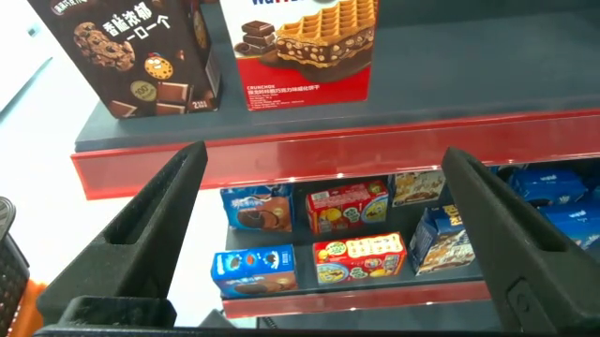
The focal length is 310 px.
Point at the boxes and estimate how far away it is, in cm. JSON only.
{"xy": [300, 47], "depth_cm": 18.3}
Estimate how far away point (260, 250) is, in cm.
45.0
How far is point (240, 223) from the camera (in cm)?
55.1
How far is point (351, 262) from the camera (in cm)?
45.1
